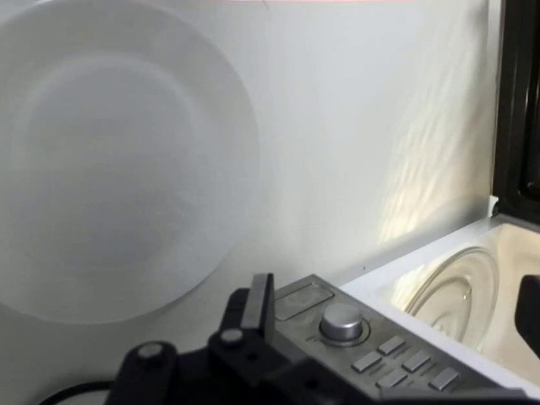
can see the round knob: true
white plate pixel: 91,164
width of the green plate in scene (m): not visible
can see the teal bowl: false
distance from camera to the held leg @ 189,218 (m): held leg not visible
